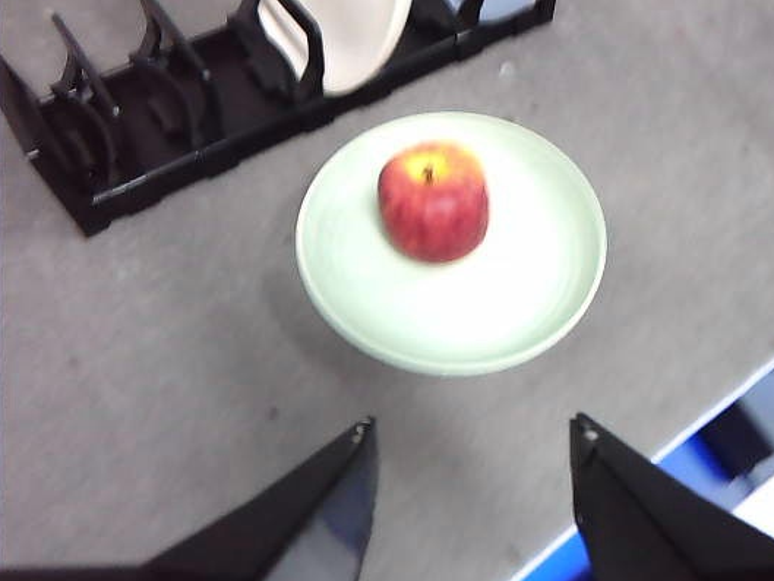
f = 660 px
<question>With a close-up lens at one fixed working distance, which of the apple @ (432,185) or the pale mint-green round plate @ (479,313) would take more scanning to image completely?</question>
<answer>The pale mint-green round plate</answer>
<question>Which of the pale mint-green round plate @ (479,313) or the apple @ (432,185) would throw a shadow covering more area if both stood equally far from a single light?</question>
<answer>The pale mint-green round plate</answer>
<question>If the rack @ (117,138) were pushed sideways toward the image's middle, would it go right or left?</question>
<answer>Right</answer>
